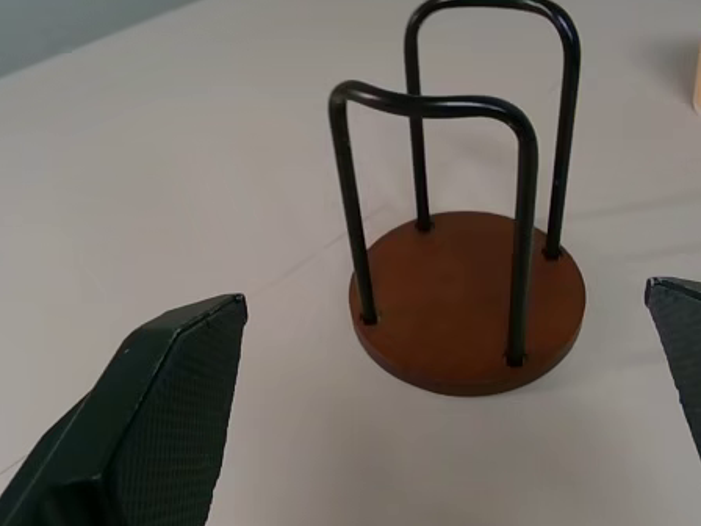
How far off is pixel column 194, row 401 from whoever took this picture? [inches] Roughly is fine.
about 3 inches

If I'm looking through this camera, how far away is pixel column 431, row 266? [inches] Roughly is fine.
about 11 inches

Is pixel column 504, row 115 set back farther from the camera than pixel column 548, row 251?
nope

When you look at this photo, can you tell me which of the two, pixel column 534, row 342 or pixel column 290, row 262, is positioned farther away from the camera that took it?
pixel column 290, row 262

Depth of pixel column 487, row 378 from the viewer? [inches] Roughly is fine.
about 9 inches

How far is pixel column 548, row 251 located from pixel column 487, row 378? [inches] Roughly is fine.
about 3 inches

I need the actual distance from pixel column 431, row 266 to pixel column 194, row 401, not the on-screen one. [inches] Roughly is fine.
about 8 inches

